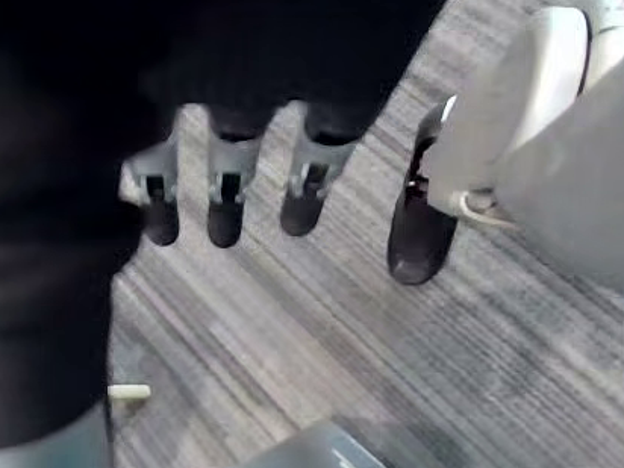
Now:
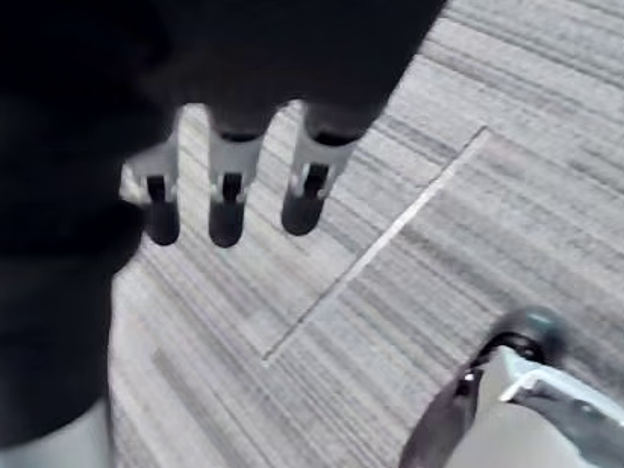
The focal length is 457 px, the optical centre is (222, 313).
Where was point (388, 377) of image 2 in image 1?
[384, 191]
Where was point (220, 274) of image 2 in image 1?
hidden
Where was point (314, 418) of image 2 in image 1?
[325, 231]
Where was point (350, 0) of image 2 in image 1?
on the gripper
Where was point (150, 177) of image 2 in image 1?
on the gripper
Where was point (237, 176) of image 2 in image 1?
on the gripper
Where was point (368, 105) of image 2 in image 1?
on the gripper
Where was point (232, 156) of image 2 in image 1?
on the gripper
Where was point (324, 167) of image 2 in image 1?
on the gripper
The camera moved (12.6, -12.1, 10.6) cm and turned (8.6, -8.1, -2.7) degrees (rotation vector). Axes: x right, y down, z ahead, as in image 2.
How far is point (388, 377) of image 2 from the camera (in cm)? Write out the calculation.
Match in image 1: (384, 191)
Lens distortion: small
Corrected for the turn = (384, 191) rotated by (-8.6, 8.1, 2.7) degrees = (460, 266)
Disparity in y = 266 - 377 = -111 px
Pixels from centre = 266 - 313 = -47 px
Depth = (focal length * move down - pixels from centre * move ahead) / disparity = (457 * (-12.1) - (-47) * 10.6) / (-111) = (-5529.7 - (-498.2)) / (-111) = -5031.5 / (-111) = 45.3 cm
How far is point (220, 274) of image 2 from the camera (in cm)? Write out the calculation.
Match in image 1: hidden, so can't triangulate
Depth: about 59.6 cm
